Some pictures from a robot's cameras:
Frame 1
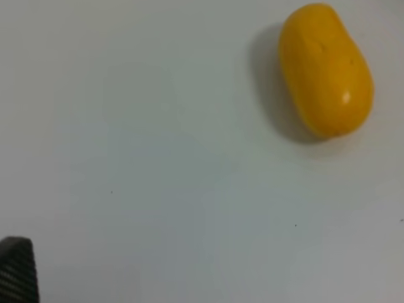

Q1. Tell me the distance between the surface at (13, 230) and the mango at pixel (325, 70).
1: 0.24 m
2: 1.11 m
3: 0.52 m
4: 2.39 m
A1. 1

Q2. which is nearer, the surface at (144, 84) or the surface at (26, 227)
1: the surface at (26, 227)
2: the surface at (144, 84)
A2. 1

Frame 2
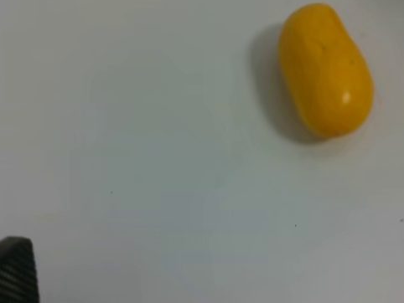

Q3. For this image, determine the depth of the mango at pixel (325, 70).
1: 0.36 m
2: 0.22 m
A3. 1

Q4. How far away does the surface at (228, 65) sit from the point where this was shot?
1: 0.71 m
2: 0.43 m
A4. 2

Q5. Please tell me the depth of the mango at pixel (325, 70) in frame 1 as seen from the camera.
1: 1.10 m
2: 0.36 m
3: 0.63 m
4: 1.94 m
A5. 2

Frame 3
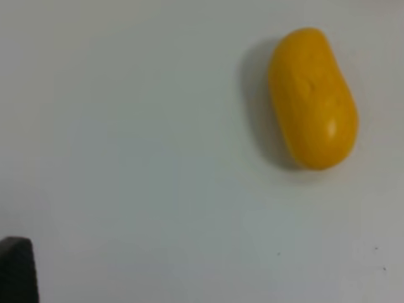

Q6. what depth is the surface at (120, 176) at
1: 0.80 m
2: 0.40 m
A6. 2

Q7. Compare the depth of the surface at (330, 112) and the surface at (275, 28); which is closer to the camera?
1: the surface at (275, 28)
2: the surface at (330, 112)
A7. 2

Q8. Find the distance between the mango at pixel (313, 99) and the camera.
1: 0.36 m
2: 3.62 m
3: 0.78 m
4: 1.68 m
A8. 1

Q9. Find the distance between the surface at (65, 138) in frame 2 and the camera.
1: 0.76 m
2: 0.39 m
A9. 2

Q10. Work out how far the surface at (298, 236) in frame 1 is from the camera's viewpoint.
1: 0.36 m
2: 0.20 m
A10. 1

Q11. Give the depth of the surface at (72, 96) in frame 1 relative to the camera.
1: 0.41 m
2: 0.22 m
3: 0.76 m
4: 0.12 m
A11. 1

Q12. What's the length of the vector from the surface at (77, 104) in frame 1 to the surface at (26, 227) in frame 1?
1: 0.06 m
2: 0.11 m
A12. 2

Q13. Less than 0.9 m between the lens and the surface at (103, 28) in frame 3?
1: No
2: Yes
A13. 2

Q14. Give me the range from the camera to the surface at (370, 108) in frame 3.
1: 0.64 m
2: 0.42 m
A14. 2

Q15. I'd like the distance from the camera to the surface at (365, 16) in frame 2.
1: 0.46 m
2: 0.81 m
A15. 1

